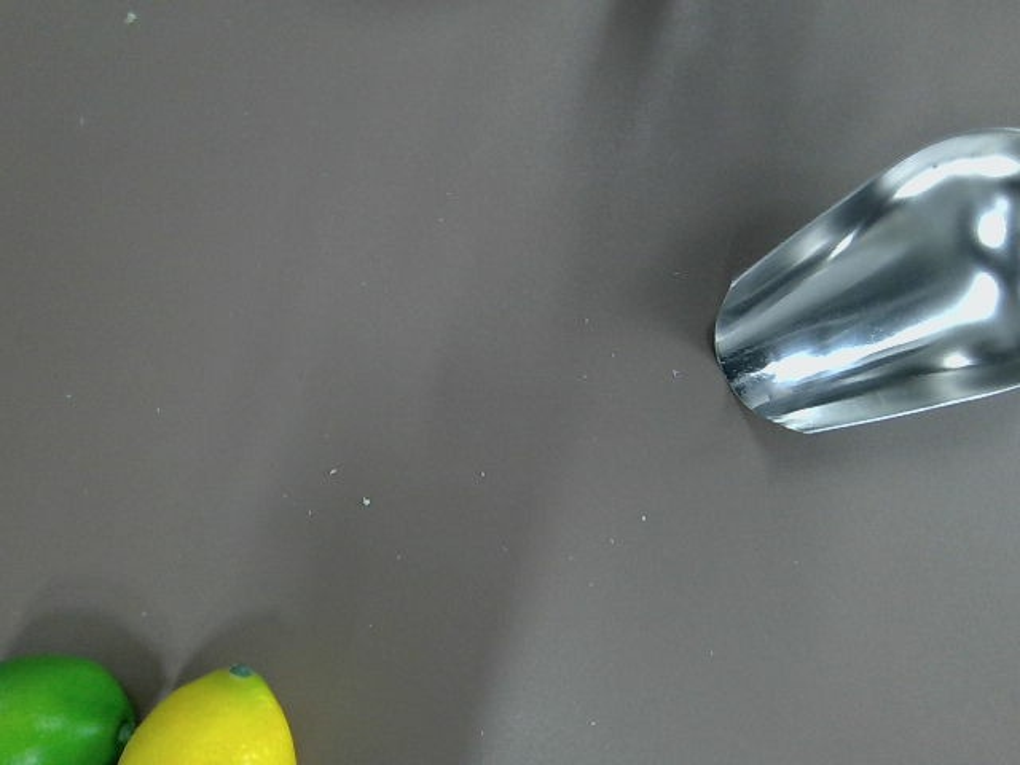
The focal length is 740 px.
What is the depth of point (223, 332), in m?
0.327
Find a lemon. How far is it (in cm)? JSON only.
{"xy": [225, 717], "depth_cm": 27.8}
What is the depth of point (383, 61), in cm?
33.2
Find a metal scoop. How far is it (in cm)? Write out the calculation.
Pixel: (880, 314)
Opposite edges: (856, 192), (904, 413)
Apparent size = √((904 - 856)² + (413 - 192)²) = 226 px
Real size ≈ 9.3 cm
Distance from the camera = focal length × real size / apparent size = 740 × 9.3 / 226 = 30.5 cm
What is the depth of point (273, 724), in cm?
28.6
